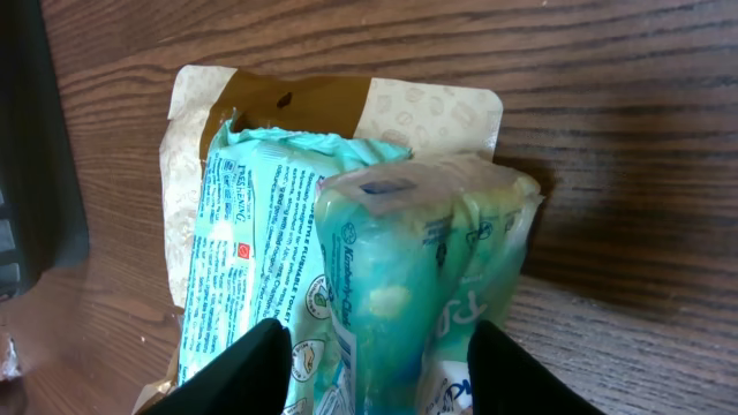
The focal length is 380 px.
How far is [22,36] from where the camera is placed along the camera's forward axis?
0.254 meters

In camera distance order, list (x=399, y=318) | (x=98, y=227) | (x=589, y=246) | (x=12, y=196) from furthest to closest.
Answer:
1. (x=98, y=227)
2. (x=12, y=196)
3. (x=589, y=246)
4. (x=399, y=318)

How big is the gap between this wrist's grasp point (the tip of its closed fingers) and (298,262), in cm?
3.0

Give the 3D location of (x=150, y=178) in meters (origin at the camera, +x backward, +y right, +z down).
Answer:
(-0.224, -0.133, -0.018)

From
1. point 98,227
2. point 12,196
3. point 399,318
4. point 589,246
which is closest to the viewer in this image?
point 399,318

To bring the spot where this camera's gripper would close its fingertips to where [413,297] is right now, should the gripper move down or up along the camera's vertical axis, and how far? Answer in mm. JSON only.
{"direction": "up", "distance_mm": 17}

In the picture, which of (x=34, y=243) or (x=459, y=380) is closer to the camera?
(x=459, y=380)

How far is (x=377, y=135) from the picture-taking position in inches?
4.86

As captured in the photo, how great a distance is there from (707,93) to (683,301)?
50mm

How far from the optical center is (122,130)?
0.232m

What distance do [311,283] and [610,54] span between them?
0.317 ft

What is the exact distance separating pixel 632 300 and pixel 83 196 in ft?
1.146

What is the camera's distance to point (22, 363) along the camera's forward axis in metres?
0.525

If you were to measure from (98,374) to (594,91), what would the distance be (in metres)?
0.450

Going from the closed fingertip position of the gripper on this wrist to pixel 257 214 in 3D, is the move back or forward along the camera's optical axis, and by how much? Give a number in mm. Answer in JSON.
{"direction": "forward", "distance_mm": 23}

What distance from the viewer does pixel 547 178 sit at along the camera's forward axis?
0.104 meters

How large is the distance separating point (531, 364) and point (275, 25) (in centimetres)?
14.5

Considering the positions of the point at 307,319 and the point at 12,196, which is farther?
the point at 12,196

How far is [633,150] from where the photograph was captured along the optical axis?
0.092m

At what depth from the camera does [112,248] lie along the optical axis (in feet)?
0.909

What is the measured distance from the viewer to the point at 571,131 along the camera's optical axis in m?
0.098

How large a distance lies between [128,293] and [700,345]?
0.322m

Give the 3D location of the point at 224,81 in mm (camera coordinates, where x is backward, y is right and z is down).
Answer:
(-162, -64, -55)

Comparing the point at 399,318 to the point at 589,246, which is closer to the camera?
the point at 399,318

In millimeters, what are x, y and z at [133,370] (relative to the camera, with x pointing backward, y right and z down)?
(-303, -194, 133)

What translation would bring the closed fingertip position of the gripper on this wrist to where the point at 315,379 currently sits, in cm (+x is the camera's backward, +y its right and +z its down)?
(-1.1, -1.5, 1.5)

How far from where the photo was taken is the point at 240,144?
0.124 m
